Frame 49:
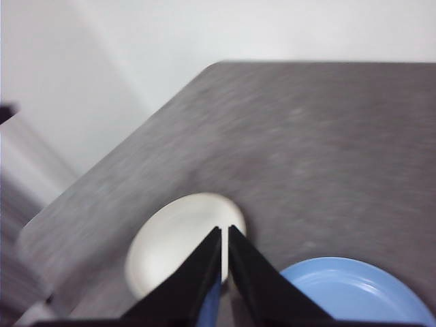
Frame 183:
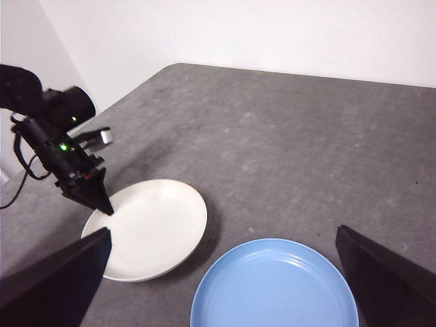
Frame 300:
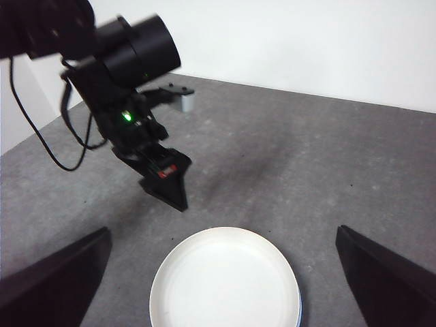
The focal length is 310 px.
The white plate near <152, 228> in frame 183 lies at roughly 518 mm from the camera.
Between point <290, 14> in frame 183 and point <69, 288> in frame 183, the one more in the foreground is point <69, 288> in frame 183.
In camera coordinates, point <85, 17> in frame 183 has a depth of 1116 mm.
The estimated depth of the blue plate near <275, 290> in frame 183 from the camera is 407 mm.
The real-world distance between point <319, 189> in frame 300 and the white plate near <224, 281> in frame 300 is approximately 246 mm.
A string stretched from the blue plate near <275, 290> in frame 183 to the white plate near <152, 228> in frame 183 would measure 225 mm.
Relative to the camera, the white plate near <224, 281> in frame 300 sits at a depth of 457 mm.
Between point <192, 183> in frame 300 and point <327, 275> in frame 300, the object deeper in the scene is point <192, 183> in frame 300.
